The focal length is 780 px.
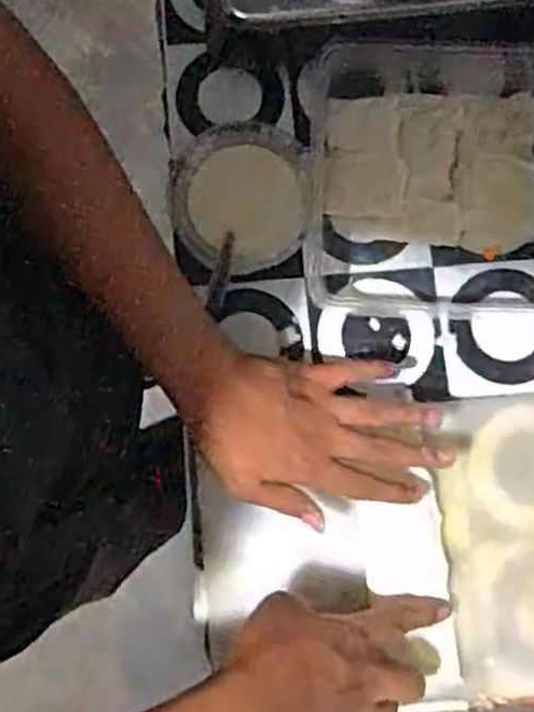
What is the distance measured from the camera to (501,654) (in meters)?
0.598

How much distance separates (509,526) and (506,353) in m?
0.123

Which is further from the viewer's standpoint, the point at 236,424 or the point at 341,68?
the point at 341,68

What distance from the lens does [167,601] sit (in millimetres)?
1333

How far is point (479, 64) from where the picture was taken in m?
0.571

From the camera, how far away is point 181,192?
1.879ft

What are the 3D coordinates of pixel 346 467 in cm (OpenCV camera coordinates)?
(5.2, 7.0, 54.0)

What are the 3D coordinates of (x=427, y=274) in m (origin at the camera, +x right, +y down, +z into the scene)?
(0.124, -0.065, 0.609)

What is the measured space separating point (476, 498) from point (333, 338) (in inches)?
6.02

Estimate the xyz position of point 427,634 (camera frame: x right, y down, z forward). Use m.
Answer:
(0.109, 0.185, 0.589)

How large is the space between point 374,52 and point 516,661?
1.472 ft

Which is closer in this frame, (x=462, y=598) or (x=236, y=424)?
(x=236, y=424)

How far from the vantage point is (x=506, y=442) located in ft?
1.991

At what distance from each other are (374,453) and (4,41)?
1.140 feet

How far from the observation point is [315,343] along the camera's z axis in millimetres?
606

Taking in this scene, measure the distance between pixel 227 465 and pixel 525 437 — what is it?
22.9cm

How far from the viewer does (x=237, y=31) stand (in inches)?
23.84

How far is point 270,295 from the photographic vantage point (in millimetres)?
607

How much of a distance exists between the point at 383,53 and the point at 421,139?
0.073 meters

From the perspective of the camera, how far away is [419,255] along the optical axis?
60.4 centimetres
